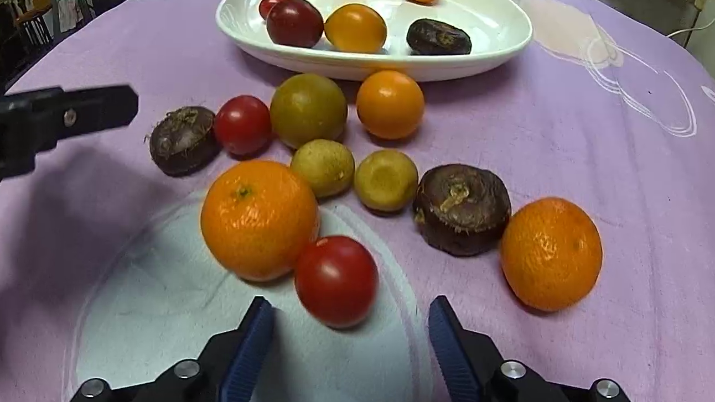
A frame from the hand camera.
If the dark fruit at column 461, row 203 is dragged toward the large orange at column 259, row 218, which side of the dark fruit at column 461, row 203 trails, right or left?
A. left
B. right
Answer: B. right
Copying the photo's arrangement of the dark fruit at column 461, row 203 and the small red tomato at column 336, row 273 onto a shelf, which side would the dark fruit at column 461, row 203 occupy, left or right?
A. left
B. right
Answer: B. right
